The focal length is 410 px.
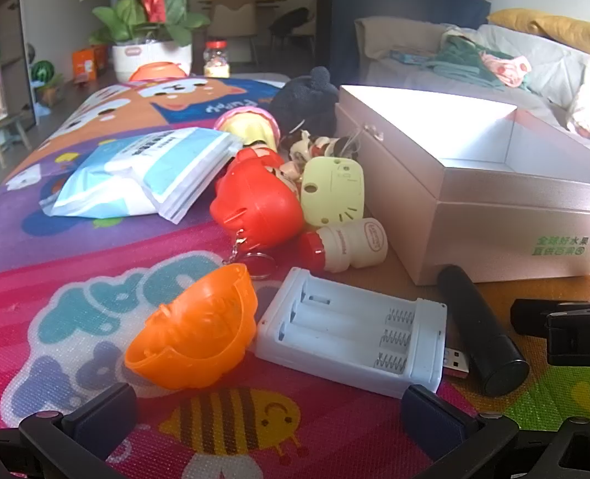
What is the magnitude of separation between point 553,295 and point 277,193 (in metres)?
0.179

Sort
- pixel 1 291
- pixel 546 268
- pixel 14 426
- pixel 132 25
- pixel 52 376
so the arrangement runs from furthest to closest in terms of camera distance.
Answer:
pixel 132 25, pixel 546 268, pixel 1 291, pixel 52 376, pixel 14 426

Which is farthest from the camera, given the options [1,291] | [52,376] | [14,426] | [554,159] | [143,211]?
[554,159]

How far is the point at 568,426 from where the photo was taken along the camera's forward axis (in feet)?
0.250

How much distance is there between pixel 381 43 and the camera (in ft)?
6.132

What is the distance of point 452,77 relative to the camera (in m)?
1.401

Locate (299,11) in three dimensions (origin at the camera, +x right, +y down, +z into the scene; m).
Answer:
(0.074, -2.219, 3.566)

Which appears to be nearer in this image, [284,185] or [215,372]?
[215,372]

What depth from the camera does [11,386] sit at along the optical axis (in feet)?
0.452

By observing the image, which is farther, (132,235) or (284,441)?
(132,235)

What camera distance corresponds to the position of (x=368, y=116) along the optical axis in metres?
0.281

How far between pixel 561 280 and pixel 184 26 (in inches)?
48.23

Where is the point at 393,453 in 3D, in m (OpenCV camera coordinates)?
(0.037, 0.076, 0.133)

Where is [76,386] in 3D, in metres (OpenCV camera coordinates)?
(-0.091, 0.059, 0.147)

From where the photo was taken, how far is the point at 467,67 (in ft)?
4.658

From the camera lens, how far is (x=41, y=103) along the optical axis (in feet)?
8.316

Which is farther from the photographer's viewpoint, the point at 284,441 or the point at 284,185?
the point at 284,185

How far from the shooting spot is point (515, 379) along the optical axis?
0.150 m

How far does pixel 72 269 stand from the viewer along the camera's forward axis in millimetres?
214

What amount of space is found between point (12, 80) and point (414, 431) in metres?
2.879

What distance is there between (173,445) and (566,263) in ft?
0.815

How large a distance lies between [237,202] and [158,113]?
0.297 metres

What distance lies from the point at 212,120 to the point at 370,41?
1.732 m
